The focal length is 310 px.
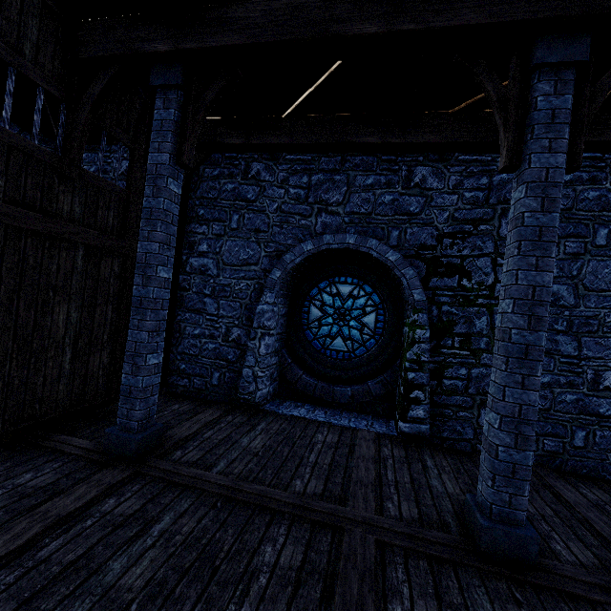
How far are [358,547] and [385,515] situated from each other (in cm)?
71

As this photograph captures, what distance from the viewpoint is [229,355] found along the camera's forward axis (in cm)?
686

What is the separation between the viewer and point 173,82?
4.11 meters

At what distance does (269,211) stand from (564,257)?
573cm

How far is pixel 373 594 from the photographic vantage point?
255cm

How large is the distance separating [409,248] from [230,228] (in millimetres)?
3919

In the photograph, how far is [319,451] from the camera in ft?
16.6

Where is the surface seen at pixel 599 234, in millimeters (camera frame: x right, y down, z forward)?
(5180, -1255, 5391)

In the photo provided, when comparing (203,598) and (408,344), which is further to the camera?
(408,344)

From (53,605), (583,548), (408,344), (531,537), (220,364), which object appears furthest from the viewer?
(220,364)

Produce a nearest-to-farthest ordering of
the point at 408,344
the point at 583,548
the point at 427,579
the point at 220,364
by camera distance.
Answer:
the point at 427,579, the point at 583,548, the point at 408,344, the point at 220,364

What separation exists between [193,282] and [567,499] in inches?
303

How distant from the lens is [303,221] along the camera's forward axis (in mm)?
6586

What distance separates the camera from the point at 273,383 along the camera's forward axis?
714cm

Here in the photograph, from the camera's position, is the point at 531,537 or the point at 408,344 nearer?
the point at 531,537

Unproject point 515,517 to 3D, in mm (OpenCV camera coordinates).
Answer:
(2136, 2165, 3113)

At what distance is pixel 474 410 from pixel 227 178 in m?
7.08

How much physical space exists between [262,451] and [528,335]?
395 centimetres

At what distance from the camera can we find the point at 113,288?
214 inches

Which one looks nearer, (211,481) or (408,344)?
(211,481)

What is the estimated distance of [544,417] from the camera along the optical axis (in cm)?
548

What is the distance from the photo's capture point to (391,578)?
9.08 feet

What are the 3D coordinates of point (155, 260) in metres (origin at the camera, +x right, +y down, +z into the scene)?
(-2.04, -0.62, 4.15)
